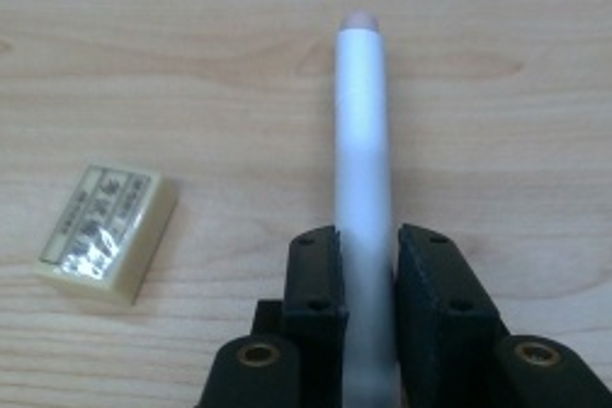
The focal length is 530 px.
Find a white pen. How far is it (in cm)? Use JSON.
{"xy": [363, 142], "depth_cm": 11.7}
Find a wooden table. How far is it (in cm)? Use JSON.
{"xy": [588, 105], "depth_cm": 14.1}
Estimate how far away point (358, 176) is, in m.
0.112
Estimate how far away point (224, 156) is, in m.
0.146
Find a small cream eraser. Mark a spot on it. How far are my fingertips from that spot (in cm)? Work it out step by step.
Where the fingertips would meet: pixel (356, 280), depth ≈ 11.2 cm
Small cream eraser: pixel (105, 227), depth ≈ 12.5 cm
Ahead = object depth - fingertip depth = 12.5 - 11.2 = 1.3 cm
Right of the fingertips ≈ -5.8 cm
Down from the fingertips ≈ -1.2 cm
Straight-line distance = √(ahead² + right² + down²) = √(1.3² + (-5.8)² + (-1.2)²) = 6.1 cm
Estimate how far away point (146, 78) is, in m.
0.162
